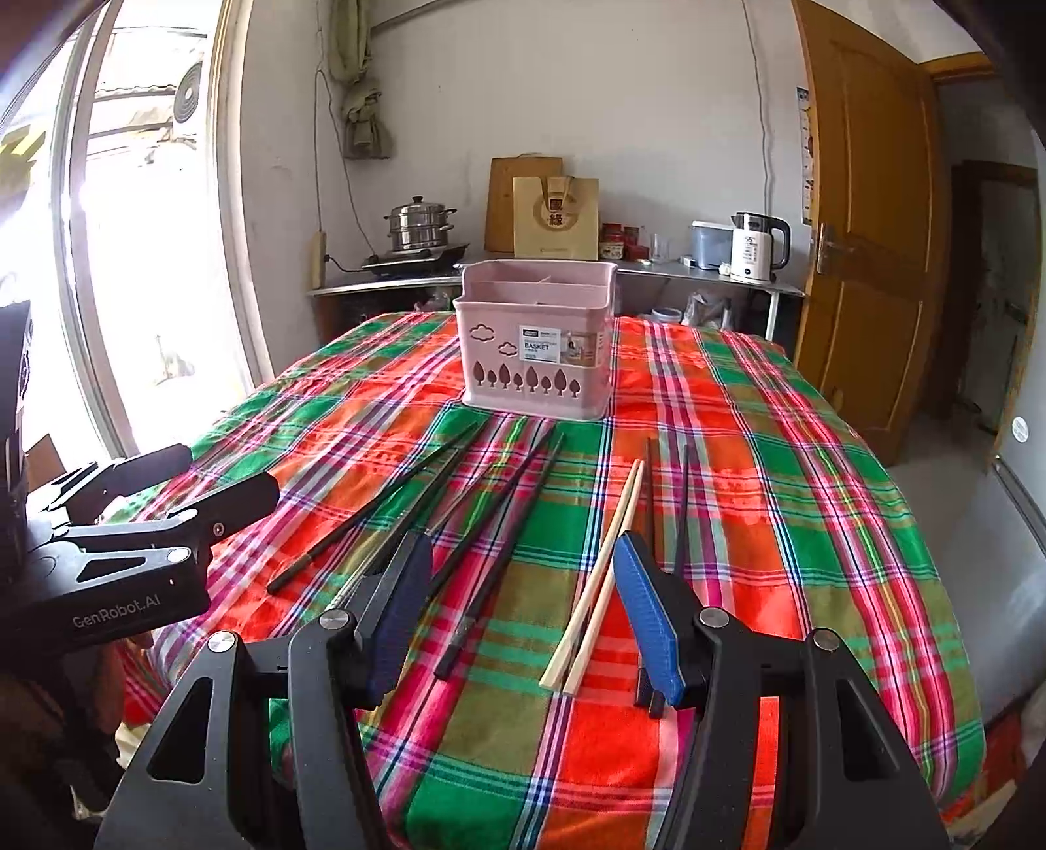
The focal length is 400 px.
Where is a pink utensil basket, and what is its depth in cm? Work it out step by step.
Location: (535, 323)
Opposite edges: (458, 334), (610, 342)
Span in pixels = √((610 − 458)² + (342 − 334)²) = 152 px
Physical span ≈ 14.5 cm
Depth = focal length × physical span / span in pixels = 400 × 14.5 / 152 = 38.2 cm
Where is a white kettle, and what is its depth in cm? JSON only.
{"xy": [753, 240], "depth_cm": 100.6}
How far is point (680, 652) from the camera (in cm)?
6.9
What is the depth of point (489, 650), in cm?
18.5
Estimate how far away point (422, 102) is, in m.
1.31
